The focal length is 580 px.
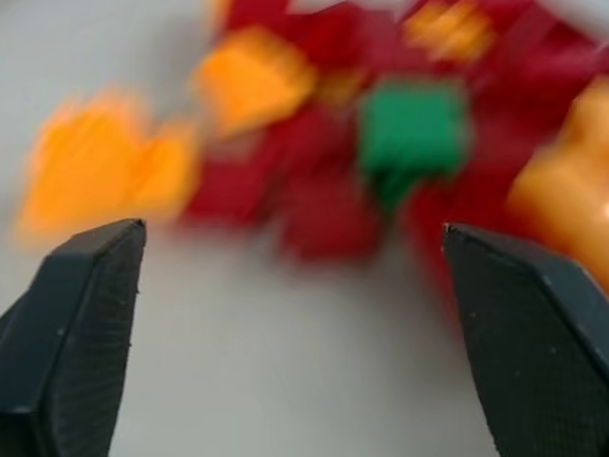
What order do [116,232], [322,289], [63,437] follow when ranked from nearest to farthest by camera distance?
[63,437] < [116,232] < [322,289]

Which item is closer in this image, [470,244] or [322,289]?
[470,244]

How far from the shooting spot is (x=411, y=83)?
22.7 cm

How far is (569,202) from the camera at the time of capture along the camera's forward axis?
0.605ft

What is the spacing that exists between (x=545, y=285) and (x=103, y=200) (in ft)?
0.516

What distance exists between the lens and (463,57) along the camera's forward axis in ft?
0.794

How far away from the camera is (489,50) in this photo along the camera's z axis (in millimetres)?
245

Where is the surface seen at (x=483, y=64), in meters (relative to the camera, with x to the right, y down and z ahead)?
(0.073, -0.068, 0.239)

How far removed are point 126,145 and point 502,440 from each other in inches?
6.15

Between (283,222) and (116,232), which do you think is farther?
(283,222)

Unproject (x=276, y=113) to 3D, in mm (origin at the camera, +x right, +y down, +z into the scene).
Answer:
(-11, -45, 223)

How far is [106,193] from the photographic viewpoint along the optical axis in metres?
0.194

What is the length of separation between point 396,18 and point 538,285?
8.18 inches

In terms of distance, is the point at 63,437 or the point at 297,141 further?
the point at 297,141

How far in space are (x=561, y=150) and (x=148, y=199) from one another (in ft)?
0.478

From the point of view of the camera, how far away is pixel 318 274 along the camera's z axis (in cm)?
19.8

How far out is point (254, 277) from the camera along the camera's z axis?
196mm

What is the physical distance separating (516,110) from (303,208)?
0.319ft

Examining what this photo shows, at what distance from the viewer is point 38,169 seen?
0.632 feet

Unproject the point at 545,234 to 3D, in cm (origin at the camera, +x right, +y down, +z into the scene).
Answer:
(7.6, 0.2, 18.7)

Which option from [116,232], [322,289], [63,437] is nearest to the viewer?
[63,437]

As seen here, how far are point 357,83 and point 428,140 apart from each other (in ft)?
0.186

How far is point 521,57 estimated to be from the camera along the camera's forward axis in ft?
0.775
